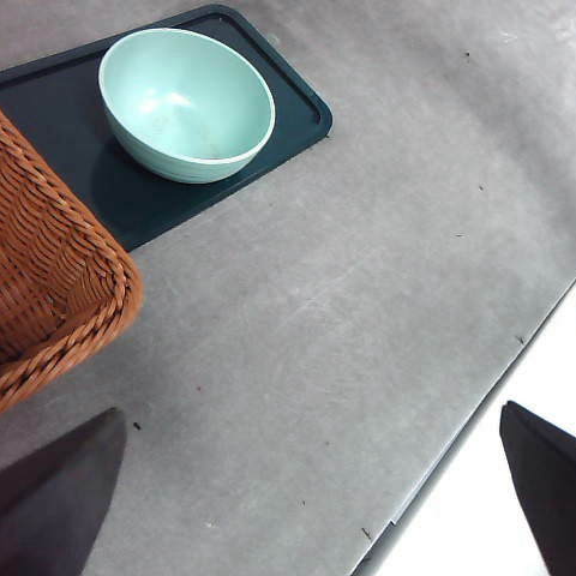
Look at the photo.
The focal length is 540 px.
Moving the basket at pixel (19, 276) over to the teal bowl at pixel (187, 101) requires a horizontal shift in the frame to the right.
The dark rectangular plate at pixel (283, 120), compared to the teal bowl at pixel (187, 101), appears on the right side in the image.
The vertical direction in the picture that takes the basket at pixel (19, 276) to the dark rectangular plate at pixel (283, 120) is up.
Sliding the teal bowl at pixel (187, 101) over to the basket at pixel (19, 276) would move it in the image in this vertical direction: down.
